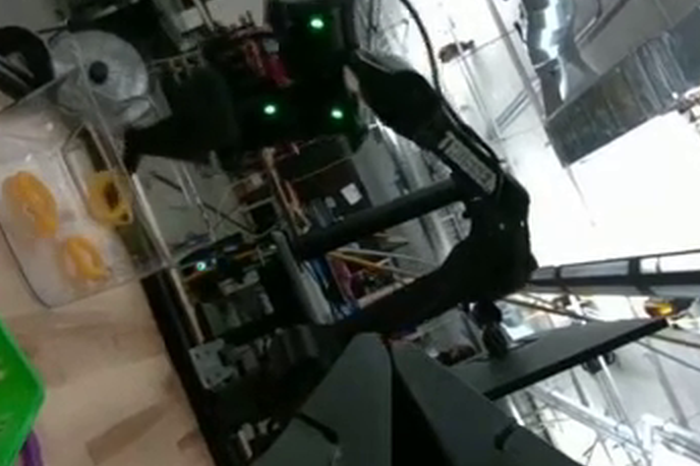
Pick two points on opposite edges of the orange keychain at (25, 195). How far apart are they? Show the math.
Physical size ≈ 5.8 cm
Edge pixels: (7, 177), (57, 227)
Size in pixels = √((57 − 7)² + (227 − 177)²) = 71 px
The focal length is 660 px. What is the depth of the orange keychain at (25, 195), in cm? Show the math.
Distance = focal length × physical size ÷ size in pixels = 660 × 5.8 ÷ 71 = 53.9 cm
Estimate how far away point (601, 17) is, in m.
3.359
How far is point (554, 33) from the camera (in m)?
3.656
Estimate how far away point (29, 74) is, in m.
0.758
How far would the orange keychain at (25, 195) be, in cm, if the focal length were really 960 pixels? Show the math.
Distance = focal length × physical size ÷ size in pixels = 960 × 5.8 ÷ 71 = 78.4 cm
